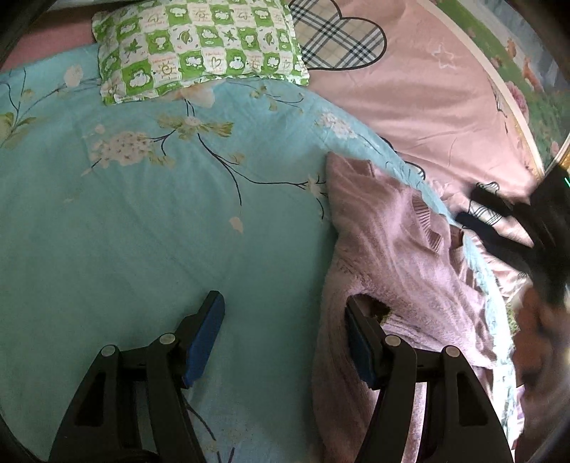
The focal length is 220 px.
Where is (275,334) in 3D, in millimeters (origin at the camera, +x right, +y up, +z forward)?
(-4, -61, 127)

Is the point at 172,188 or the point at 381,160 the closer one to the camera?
the point at 172,188

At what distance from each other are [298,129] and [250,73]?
0.468ft

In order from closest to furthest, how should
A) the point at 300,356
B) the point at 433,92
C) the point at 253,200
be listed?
the point at 300,356 → the point at 253,200 → the point at 433,92

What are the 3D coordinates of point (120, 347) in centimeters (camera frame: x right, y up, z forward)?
(-8.1, -5.5, 7.7)

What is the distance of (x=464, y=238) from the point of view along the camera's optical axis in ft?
1.081

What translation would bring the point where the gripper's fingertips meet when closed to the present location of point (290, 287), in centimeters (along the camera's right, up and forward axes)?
(0.6, -0.1, 2.1)

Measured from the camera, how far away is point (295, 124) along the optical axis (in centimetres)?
27.5

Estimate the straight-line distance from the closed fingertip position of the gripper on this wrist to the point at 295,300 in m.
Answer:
0.021

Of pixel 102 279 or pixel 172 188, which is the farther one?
pixel 172 188

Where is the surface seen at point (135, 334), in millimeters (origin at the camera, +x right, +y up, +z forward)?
(-75, -50, 86)

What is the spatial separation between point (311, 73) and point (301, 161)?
0.795 feet

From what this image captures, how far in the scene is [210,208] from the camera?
155 mm

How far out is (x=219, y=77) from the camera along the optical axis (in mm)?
244

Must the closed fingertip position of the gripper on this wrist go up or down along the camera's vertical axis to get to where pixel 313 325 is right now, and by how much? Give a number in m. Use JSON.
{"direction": "down", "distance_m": 0.027}

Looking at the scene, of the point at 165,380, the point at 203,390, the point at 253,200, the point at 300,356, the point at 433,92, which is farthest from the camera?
the point at 433,92

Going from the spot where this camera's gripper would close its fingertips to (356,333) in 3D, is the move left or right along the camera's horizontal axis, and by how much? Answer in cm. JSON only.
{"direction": "right", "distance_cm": 3.5}

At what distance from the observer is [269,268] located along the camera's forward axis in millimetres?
151

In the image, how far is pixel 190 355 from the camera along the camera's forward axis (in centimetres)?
6.7

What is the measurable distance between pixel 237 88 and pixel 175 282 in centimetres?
27.8

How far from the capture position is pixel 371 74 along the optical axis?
0.351 meters

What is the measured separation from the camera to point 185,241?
0.132 meters

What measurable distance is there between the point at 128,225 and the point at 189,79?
22.0 cm

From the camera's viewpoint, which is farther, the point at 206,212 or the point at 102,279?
the point at 206,212

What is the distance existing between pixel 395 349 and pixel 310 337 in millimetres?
77

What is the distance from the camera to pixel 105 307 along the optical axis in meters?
0.083
